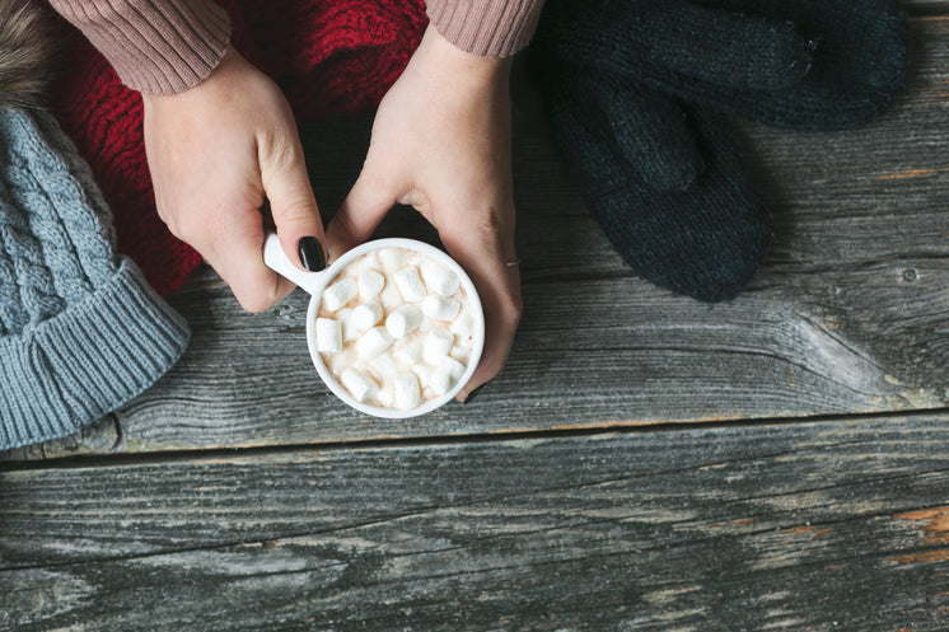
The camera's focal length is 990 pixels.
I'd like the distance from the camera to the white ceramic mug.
48.6 cm

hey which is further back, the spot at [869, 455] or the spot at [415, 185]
The spot at [869, 455]

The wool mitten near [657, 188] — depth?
61.5 cm

